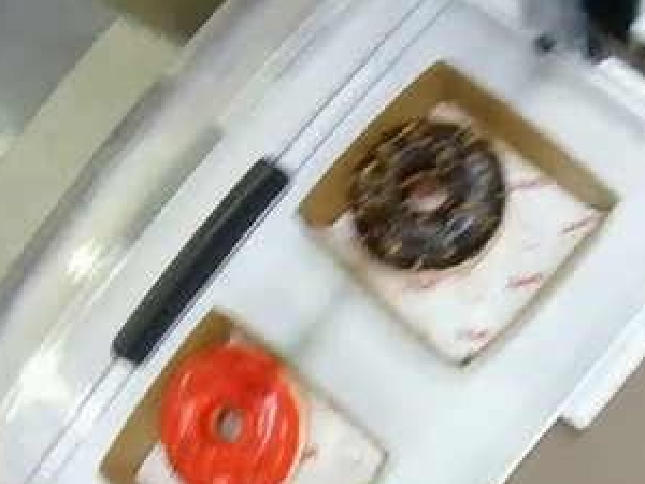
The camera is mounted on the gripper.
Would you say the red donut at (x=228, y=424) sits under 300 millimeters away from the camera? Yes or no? no
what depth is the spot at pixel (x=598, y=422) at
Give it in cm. approximately 40.5 centimeters
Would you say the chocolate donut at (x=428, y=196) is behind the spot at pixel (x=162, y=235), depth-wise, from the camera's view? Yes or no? yes
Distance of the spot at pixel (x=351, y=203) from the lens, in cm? approximately 45.1 centimeters
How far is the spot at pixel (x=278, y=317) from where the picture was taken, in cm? approximately 47.8 centimeters
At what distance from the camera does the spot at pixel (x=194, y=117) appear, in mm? approximately 318 millimeters
